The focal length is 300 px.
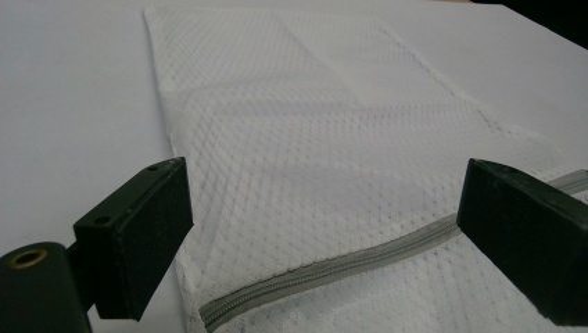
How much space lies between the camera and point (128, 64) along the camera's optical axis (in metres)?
0.253

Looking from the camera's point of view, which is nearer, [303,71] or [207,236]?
[207,236]

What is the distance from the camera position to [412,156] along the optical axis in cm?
23.0

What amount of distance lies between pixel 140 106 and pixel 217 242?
0.127 metres

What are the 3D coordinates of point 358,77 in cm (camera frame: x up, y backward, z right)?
(8.9, -29.9, 6.4)

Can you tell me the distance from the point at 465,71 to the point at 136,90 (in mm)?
351

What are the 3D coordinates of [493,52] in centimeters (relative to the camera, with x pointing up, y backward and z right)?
(16.0, -41.7, 27.8)

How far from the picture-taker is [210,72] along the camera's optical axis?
0.858 ft

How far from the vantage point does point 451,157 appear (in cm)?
23.4

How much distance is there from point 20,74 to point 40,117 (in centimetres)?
5.8

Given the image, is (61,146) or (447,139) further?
(447,139)

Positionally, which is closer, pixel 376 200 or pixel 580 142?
pixel 376 200

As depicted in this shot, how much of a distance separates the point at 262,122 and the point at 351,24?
0.794 ft

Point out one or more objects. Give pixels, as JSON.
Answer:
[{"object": "mesh bag", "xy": [312, 139]}]

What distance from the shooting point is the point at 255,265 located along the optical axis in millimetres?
154

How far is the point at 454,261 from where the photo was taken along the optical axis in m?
0.175

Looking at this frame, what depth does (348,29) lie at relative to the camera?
1.231ft

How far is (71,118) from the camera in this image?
20.2 centimetres
